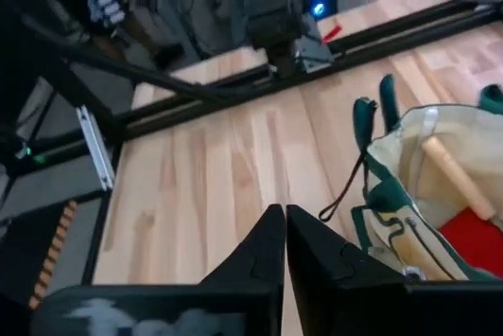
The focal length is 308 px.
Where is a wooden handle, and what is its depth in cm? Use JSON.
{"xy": [456, 175], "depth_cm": 28.4}
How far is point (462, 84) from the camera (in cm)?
45.0
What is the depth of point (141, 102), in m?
0.674
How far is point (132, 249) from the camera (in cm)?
46.6
